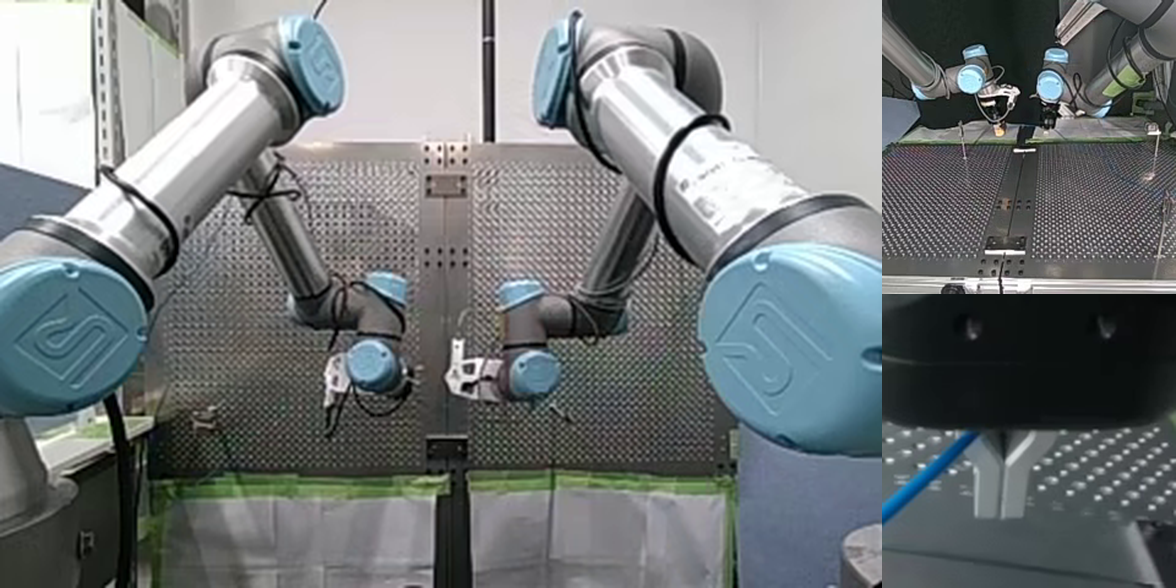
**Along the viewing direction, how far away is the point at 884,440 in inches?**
14.5 inches

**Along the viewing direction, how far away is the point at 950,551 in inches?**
12.4 inches

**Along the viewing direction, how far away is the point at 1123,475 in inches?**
17.1 inches

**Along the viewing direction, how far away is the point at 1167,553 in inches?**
14.7 inches

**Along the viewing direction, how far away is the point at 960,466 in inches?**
14.8 inches

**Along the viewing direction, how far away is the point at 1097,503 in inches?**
15.6 inches

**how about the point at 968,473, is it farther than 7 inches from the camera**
Yes

